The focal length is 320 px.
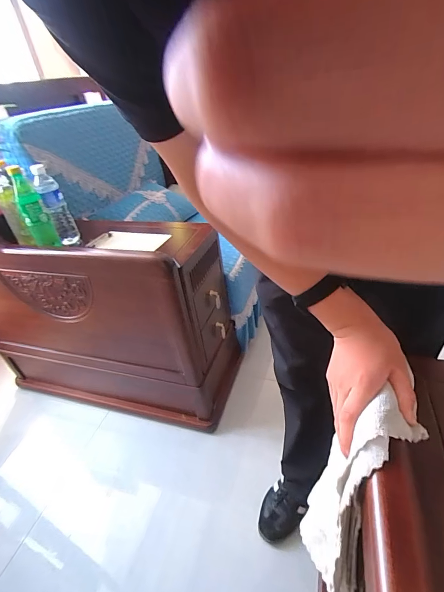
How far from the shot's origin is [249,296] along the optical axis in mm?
1256

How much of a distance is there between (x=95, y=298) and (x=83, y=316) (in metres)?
0.098

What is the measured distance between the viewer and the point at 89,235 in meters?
1.272

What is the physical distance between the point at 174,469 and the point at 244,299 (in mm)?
685

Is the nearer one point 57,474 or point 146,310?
point 146,310

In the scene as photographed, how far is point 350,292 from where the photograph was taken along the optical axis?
1.279 ft

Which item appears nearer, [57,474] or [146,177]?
[146,177]

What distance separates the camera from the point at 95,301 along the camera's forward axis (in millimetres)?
923

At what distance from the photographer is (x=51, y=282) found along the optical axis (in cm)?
92.6

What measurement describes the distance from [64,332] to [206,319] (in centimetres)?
54.6

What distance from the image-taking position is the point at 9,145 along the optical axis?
104.2 centimetres

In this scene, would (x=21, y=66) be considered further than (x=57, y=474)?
No

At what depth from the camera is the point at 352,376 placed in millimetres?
369

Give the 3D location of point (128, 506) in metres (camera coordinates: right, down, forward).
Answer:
(-0.652, 1.482, 2.251)

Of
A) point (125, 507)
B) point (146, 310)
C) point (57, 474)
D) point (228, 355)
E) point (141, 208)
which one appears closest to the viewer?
point (146, 310)

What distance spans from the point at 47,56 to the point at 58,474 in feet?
7.634

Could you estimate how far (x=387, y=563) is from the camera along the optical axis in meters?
0.250

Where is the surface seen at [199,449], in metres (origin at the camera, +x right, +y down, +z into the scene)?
(-0.084, 0.583, 1.206)

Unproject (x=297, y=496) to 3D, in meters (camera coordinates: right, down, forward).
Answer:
(0.204, 0.539, 0.847)

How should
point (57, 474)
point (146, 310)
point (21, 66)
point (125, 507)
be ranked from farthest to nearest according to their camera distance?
1. point (125, 507)
2. point (57, 474)
3. point (21, 66)
4. point (146, 310)

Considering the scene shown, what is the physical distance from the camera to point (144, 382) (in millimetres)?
1250

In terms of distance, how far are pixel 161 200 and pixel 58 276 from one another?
0.687 meters

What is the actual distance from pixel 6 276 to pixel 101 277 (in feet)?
0.990
